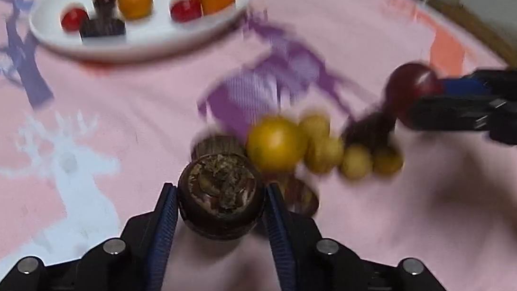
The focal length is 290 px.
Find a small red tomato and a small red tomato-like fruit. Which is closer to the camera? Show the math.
Small red tomato: at (185, 10), depth ≈ 27.3 cm
Small red tomato-like fruit: at (414, 80), depth ≈ 12.8 cm
Comparison: 12.8 < 27.3
Closer: small red tomato-like fruit
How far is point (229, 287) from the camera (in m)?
0.14
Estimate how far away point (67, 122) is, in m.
0.20
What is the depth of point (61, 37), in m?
0.27
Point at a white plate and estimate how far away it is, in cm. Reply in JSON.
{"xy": [145, 44], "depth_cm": 22.5}
